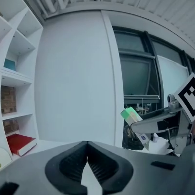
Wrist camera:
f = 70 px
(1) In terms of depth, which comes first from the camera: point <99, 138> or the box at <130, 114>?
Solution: The box at <130, 114>.
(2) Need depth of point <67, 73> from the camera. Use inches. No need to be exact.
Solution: 32 in.
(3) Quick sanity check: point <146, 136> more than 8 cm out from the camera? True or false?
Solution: True.
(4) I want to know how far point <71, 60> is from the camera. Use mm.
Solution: 820 mm.
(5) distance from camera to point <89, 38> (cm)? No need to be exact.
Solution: 86 cm.
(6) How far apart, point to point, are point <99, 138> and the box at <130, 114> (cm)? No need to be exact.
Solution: 74 cm.
